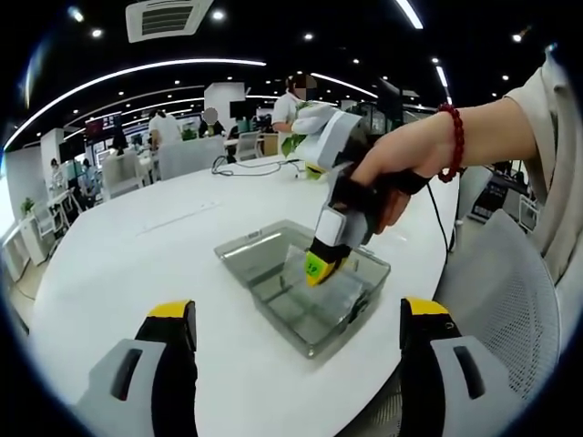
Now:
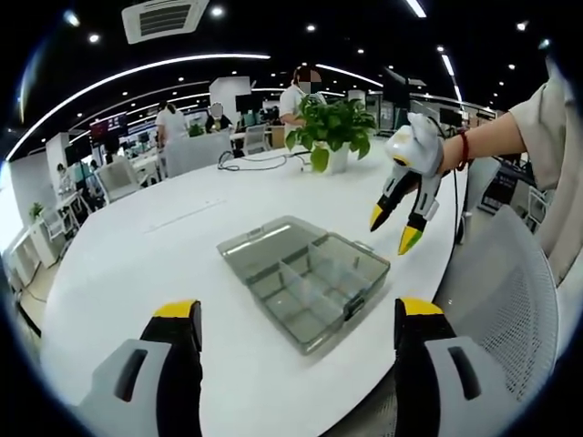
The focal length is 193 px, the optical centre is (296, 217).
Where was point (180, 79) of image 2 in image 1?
[176, 82]
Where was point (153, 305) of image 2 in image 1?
[147, 306]
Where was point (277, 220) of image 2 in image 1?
[275, 224]
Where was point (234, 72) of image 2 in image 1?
[230, 77]
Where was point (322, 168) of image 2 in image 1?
[317, 176]
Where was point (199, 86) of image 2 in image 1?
[194, 91]
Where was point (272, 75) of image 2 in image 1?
[267, 82]
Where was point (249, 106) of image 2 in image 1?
[243, 113]
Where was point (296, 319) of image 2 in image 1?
[299, 321]
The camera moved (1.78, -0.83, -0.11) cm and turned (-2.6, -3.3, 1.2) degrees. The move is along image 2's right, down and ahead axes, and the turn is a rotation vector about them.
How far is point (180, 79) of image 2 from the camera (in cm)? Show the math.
Match in image 1: (176, 82)
Lens distortion: too large to triangulate
Depth by eye ≈ 350.2 cm
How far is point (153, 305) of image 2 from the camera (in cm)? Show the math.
Match in image 1: (147, 306)
Lens distortion: too large to triangulate
Depth by eye ≈ 22.1 cm
